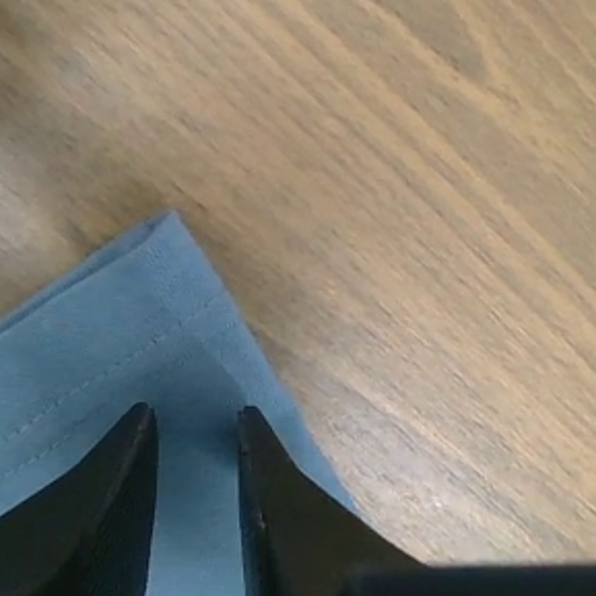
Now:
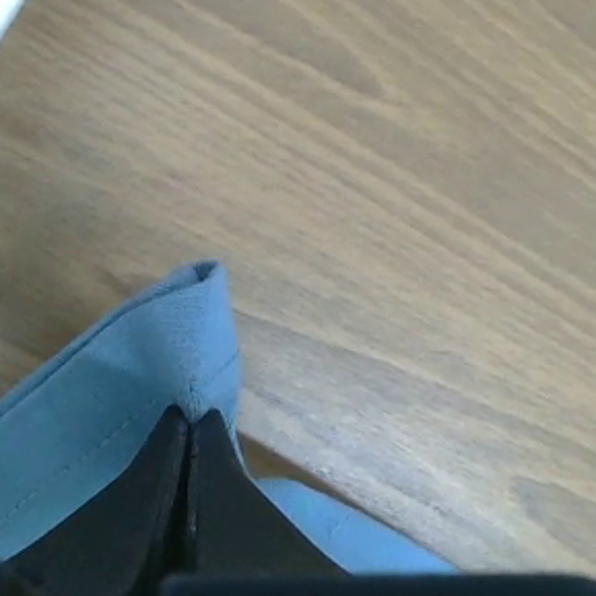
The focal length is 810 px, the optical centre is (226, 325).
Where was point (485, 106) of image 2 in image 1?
out of view
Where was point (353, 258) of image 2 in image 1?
[393, 281]
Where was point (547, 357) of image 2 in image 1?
out of view
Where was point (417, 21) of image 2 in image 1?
out of view
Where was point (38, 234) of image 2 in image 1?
out of view
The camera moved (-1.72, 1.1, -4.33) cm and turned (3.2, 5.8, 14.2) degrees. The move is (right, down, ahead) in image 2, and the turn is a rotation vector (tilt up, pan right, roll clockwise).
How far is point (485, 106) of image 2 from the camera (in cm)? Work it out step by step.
Match in image 1: out of view, so can't triangulate
Depth by eye ≈ 20.7 cm
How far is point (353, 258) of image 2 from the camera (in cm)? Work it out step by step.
Match in image 1: (393, 281)
Lens distortion: small
Corrected for the turn = (393, 281) rotated by (-3.2, -5.8, -14.2) degrees = (299, 297)
Disparity in x = 299 − 353 = -54 px
Pixels from centre = 299 − 226 = 73 px
Depth = (focal length × move right − pixels from centre × move ahead) / disparity = (810 × (-1.72) − 73 × (-4.33)) / (-54) = (-1393.2 − (-316.09)) / (-54) = -1077.11 / (-54) = 19.9 cm
